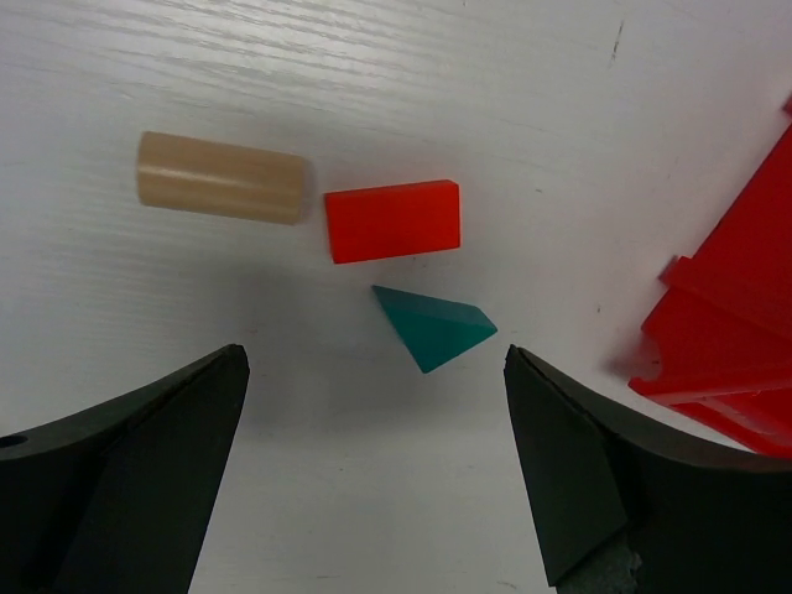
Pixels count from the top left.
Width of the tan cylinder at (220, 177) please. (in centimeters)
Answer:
2.3 cm.
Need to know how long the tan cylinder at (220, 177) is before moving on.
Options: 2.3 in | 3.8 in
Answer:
2.3 in
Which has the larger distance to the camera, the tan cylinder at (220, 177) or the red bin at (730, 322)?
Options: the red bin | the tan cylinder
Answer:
the red bin
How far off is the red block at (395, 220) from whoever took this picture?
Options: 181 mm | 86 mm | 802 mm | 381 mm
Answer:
181 mm
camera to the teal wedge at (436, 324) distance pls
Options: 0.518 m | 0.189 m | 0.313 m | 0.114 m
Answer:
0.189 m
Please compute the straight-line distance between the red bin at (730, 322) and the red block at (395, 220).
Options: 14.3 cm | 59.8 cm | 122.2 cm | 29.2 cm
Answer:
14.3 cm
